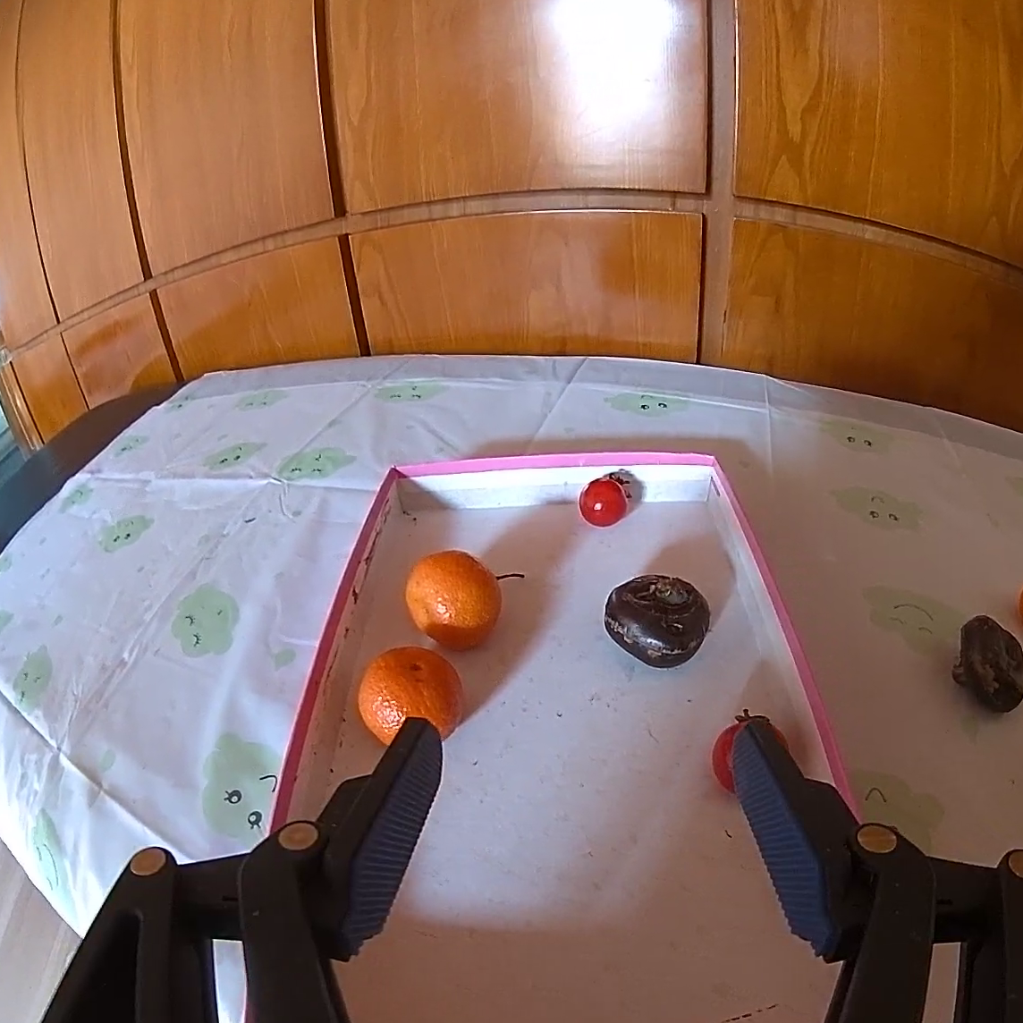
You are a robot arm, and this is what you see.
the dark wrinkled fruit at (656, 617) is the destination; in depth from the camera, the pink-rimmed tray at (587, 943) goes farther
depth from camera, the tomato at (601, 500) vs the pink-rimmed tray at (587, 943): farther
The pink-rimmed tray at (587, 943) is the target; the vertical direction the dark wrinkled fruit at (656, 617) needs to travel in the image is down.
